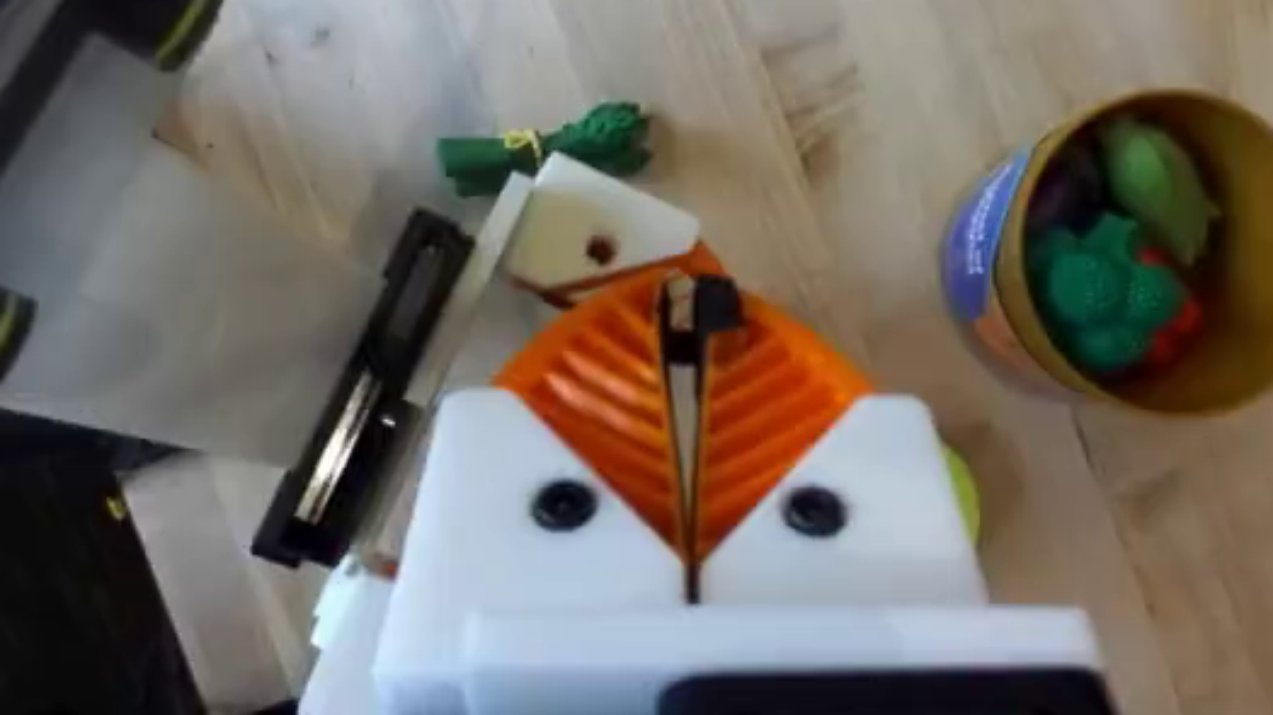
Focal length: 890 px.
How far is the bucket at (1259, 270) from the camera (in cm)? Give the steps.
Physical size: about 13.7 cm
Edge pixels: (1108, 401), (1168, 89)
Size in the image = sqrt((1168 - 1108)^2 + (401 - 89)^2) = 318 px
Depth = focal length * physical size / size in the image = 890 * 13.7 / 318 = 38.3 cm
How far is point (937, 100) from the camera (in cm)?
46.1
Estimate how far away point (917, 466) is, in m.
0.152
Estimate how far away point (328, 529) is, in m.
0.244
